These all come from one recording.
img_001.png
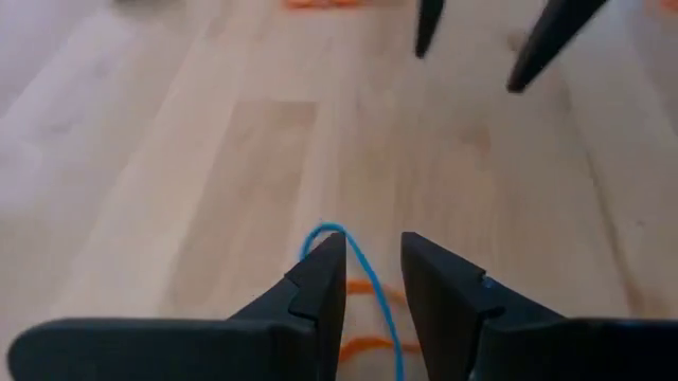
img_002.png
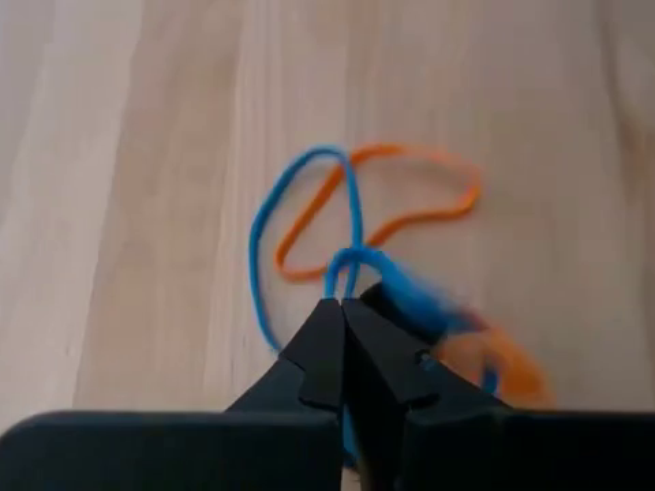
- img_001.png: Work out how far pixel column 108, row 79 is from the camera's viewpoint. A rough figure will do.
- The camera is 0.22 meters from pixel column 108, row 79.
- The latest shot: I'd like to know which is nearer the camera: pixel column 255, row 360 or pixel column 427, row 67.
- That's pixel column 255, row 360.
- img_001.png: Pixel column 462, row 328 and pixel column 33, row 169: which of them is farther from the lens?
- Pixel column 33, row 169, I'd say.
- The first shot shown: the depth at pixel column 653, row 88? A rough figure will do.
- The depth is 0.19 meters.
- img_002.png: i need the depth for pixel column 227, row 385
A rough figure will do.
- Around 0.15 meters.
